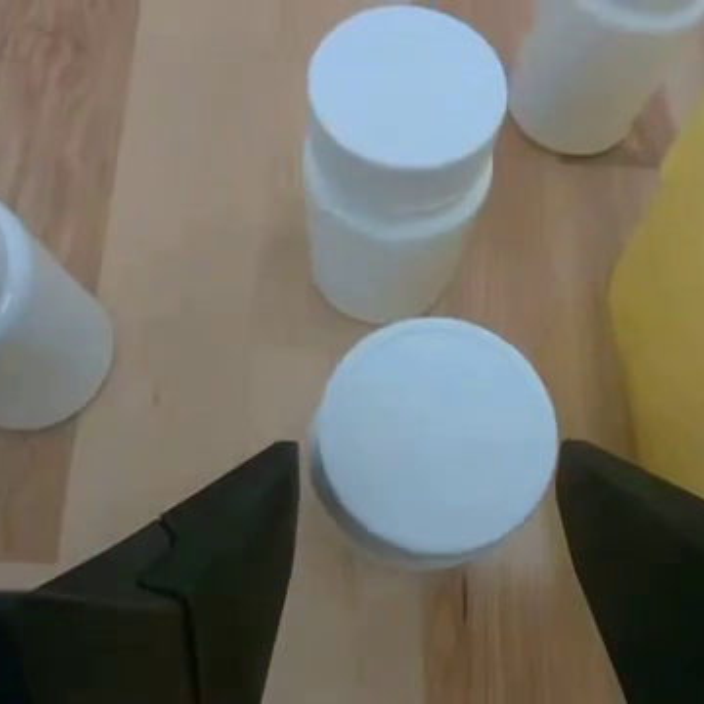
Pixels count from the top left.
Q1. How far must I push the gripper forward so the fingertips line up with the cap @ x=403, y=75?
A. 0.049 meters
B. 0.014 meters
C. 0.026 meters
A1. C

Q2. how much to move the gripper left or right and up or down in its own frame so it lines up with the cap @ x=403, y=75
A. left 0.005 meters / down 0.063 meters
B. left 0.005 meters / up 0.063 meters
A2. B

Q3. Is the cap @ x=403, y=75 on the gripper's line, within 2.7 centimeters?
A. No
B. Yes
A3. A

